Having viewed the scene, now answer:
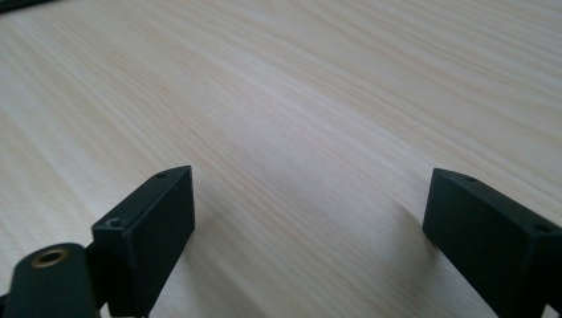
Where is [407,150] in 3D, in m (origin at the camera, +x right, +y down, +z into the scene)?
(0.053, -0.004, 0.121)

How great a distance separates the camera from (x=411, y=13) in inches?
6.48

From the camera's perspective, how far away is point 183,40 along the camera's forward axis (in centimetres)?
15.2

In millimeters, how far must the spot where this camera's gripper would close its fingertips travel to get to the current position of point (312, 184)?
7

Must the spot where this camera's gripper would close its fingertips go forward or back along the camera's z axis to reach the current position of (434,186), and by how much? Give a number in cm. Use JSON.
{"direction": "back", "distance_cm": 2.7}

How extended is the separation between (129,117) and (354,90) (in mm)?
104

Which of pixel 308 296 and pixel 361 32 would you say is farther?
pixel 361 32

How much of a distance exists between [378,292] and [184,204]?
0.070 meters

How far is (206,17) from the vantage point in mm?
162

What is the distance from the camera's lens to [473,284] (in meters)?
0.071

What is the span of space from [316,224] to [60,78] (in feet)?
0.458

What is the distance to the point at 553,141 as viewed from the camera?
0.123 metres

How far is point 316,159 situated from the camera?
122mm

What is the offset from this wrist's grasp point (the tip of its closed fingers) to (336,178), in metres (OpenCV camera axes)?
(0.014, 0.001, 0.005)

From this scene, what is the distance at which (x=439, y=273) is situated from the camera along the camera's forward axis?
0.331ft

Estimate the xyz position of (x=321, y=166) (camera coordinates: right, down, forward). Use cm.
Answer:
(1.7, 0.3, 12.0)

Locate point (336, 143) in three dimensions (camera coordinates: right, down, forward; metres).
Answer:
(0.023, -0.006, 0.122)

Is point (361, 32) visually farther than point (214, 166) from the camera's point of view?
Yes

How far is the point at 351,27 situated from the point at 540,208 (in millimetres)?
121

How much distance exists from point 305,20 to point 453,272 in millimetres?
140

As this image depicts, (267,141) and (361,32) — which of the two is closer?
(267,141)

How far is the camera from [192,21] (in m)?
0.160

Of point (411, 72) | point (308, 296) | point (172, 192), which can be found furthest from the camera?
point (411, 72)

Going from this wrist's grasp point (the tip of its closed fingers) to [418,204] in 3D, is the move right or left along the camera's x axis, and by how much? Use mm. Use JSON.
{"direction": "right", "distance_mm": 45}

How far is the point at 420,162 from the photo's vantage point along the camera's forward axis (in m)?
0.119

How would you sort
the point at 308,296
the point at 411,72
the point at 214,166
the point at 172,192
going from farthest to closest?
1. the point at 411,72
2. the point at 214,166
3. the point at 308,296
4. the point at 172,192

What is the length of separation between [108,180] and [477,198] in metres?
0.125
